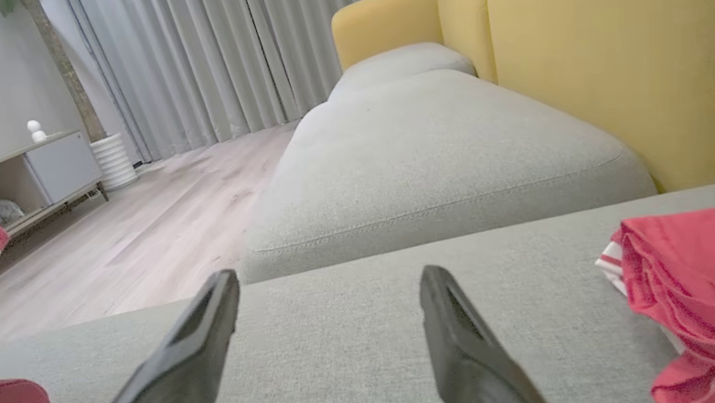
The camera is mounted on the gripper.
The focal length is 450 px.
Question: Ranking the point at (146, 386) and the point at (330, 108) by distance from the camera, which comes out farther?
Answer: The point at (330, 108)

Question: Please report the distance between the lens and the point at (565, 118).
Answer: Around 0.71 m

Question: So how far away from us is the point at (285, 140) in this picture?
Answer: Around 3.01 m

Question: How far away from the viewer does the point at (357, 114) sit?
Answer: Around 1.08 m

